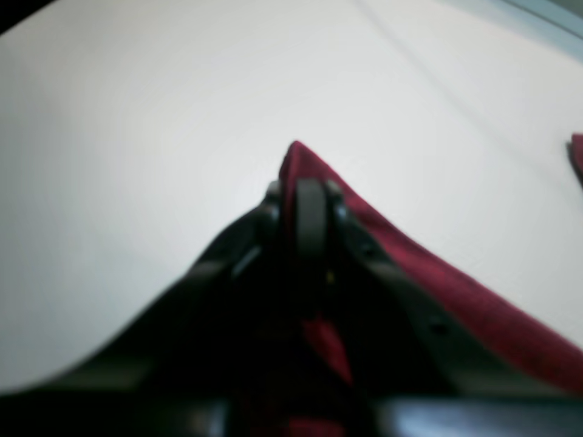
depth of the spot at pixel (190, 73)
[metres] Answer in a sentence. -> The image puts the spot at pixel (190, 73) at a depth of 0.249 m.
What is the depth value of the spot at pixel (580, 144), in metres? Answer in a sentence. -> The spot at pixel (580, 144) sits 0.282 m from the camera.
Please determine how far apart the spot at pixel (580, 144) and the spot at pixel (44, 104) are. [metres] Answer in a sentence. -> The direct distance between the spot at pixel (580, 144) and the spot at pixel (44, 104) works out to 0.416 m.
